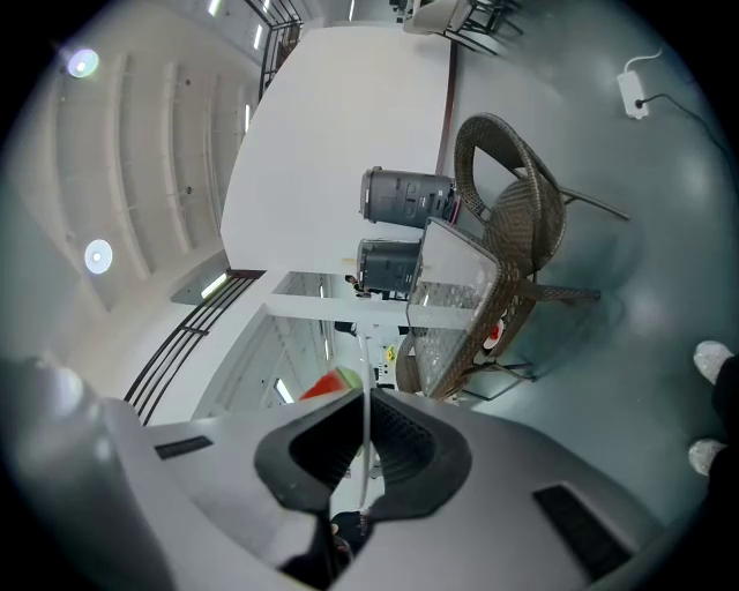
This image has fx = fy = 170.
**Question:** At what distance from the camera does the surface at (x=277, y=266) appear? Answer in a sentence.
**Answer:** The camera is separated from the surface at (x=277, y=266) by 2.79 metres.

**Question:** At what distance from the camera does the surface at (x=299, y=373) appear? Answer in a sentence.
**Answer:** The camera is separated from the surface at (x=299, y=373) by 4.03 metres.

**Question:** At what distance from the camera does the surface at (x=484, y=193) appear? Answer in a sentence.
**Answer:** The camera is separated from the surface at (x=484, y=193) by 1.17 metres.

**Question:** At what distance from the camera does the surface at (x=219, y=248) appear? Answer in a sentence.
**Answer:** The camera is separated from the surface at (x=219, y=248) by 3.60 metres.

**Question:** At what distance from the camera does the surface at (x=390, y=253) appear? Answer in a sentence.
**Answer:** The camera is separated from the surface at (x=390, y=253) by 1.95 metres.

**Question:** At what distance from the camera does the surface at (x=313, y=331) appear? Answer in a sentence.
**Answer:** The camera is separated from the surface at (x=313, y=331) by 5.17 metres.

